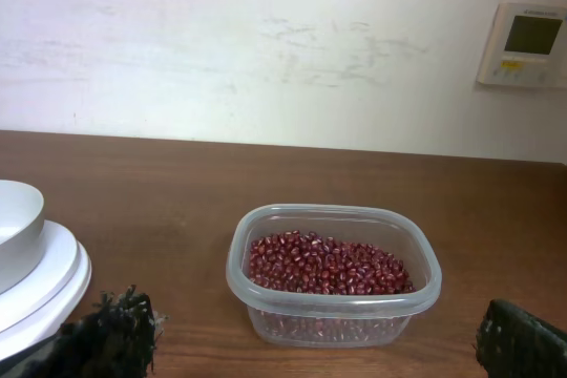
> From fingertips to the bowl at x=15, y=198, what's the distance? (Unit: millimeters) Roughly is fine. Say it as you would aloud.
three hundred twenty-one millimetres
